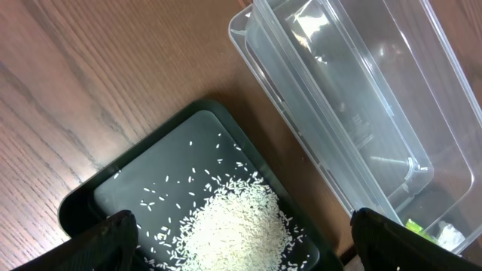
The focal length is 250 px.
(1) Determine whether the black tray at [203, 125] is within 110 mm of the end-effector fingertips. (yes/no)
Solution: no
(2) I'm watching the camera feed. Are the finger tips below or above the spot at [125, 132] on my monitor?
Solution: below
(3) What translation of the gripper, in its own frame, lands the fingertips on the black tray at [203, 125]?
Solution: 44 mm to the left, 39 mm down, 184 mm forward
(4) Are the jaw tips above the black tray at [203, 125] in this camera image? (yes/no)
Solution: no
